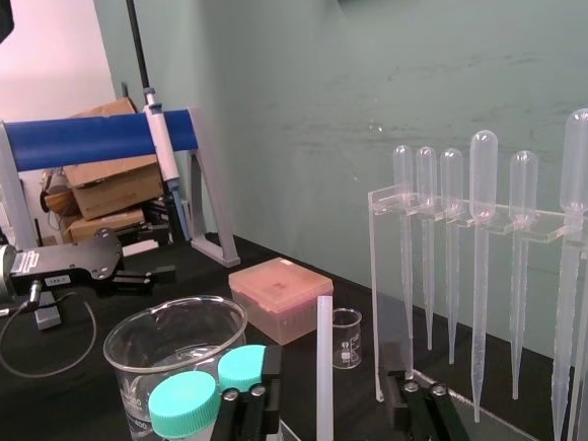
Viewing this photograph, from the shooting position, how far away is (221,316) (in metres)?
0.307

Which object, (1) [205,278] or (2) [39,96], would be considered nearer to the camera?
(1) [205,278]

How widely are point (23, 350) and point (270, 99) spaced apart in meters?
0.841

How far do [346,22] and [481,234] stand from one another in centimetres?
72.0

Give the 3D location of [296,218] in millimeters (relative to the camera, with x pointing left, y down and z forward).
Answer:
(-8, -6, 1169)

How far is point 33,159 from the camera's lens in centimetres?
56.0

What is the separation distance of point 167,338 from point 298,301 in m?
0.172

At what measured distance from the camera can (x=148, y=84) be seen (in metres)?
1.093

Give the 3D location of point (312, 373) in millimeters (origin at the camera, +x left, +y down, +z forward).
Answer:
(-19, 154, 399)

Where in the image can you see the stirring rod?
(323, 367)

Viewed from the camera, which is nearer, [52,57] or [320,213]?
[320,213]

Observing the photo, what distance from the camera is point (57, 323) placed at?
554mm

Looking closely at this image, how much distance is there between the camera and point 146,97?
0.633 meters

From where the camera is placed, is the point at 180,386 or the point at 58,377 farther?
the point at 58,377

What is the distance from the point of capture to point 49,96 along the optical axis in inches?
93.00

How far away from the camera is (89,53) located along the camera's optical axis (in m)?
2.432

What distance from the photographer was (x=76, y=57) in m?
2.397

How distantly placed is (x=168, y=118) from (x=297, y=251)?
0.643 m
